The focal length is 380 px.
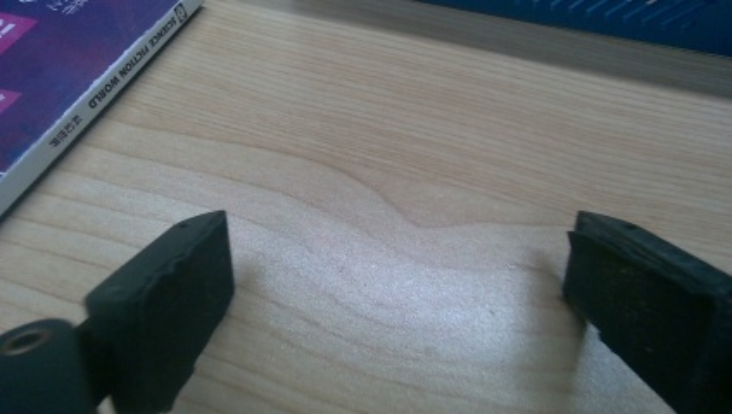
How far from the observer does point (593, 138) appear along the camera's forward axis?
0.396 feet

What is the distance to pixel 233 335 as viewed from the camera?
9.4cm

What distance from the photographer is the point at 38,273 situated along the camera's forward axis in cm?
10.1

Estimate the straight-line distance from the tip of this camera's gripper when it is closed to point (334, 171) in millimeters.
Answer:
25

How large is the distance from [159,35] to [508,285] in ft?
0.477

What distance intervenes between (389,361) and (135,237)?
78 millimetres

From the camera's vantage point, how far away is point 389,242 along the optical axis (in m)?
0.105

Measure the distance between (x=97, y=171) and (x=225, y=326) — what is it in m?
0.067

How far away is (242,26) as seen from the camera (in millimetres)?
147

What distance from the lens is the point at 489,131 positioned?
4.81 inches

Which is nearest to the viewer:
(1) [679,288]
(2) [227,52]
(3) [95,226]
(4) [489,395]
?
(1) [679,288]

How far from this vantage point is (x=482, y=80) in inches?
5.24

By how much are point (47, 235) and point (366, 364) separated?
0.320 ft

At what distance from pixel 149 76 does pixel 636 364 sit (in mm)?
164

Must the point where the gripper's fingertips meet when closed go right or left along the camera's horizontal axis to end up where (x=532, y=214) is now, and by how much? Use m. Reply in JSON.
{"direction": "right", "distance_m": 0.040}

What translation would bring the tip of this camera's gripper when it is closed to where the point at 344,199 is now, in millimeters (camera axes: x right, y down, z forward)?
(-15, -9, -1)

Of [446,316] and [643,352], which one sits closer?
[643,352]

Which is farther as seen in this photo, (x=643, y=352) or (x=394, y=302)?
(x=394, y=302)

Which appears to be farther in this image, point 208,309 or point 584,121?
point 584,121

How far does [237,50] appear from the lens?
14.1 cm

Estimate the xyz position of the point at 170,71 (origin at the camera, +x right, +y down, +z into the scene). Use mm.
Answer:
(-71, -49, 136)

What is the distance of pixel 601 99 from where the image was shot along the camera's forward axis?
0.422 feet

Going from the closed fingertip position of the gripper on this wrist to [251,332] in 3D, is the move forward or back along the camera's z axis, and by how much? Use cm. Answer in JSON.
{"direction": "back", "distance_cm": 1.8}

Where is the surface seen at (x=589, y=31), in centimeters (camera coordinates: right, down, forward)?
(8.7, -6.8, 14.4)

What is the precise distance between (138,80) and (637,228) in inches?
6.20

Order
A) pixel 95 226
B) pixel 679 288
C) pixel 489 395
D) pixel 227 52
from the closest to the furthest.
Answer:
pixel 679 288 → pixel 489 395 → pixel 95 226 → pixel 227 52

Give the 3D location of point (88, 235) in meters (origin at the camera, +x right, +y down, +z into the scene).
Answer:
(-0.079, 0.008, 0.106)
